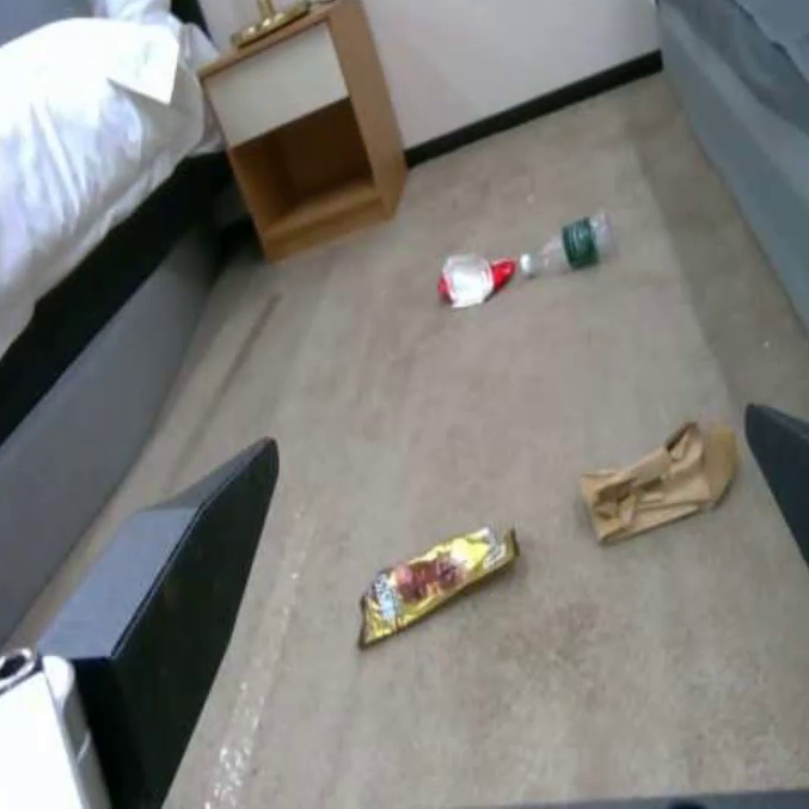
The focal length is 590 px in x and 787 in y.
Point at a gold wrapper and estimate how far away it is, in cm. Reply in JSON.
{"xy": [417, 586], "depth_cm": 71.9}
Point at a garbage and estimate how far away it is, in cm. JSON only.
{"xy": [680, 478], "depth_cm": 66.3}
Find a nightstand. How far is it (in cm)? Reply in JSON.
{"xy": [301, 102], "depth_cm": 156.7}
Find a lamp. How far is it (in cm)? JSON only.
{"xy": [274, 18], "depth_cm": 153.4}
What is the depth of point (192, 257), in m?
1.708
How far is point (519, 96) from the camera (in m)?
1.841
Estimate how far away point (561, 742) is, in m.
0.548
